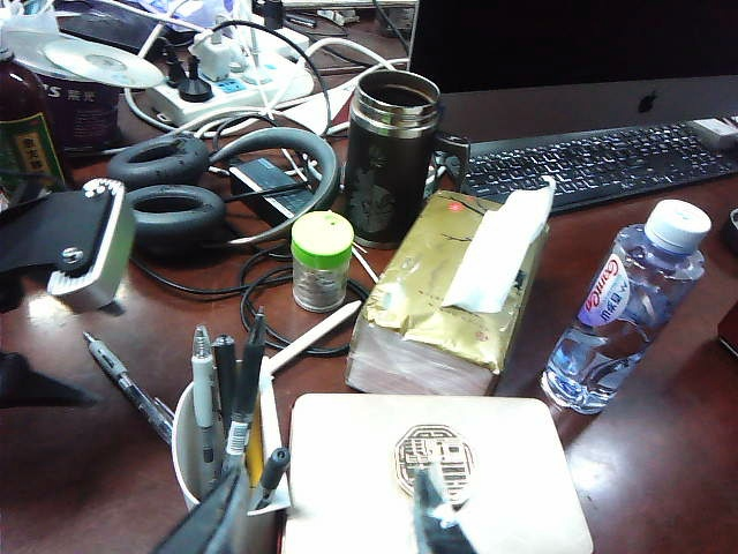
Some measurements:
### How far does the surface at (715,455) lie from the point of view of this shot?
41.4cm

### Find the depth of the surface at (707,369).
47.8cm

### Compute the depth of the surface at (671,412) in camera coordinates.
43.9cm

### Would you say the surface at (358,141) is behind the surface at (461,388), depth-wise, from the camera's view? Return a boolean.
true

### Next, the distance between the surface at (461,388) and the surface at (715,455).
22.4cm

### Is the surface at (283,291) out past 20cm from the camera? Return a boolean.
true

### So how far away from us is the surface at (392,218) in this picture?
52.0cm

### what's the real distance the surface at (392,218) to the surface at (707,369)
32.0cm

